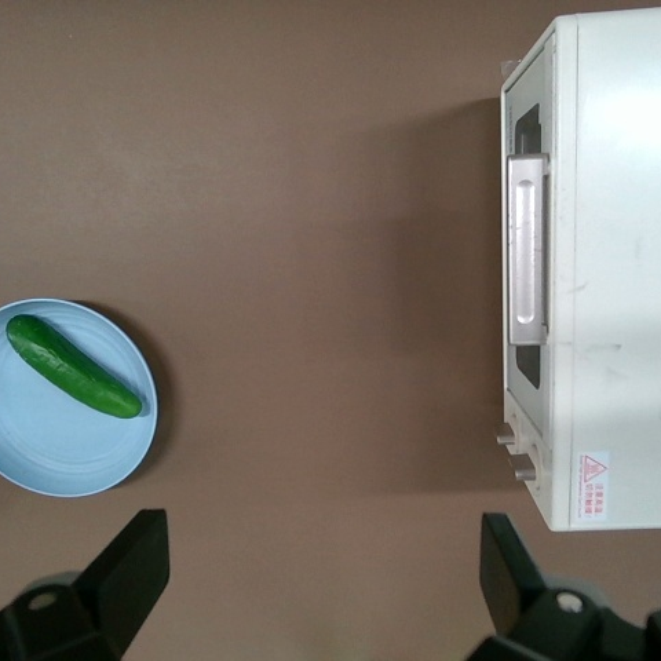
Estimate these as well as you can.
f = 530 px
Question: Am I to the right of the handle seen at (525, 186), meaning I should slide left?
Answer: No.

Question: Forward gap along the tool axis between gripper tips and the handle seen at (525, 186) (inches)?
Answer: 9.2 inches.

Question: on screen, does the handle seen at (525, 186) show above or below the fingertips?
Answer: Above.

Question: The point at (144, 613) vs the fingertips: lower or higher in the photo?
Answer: Lower.

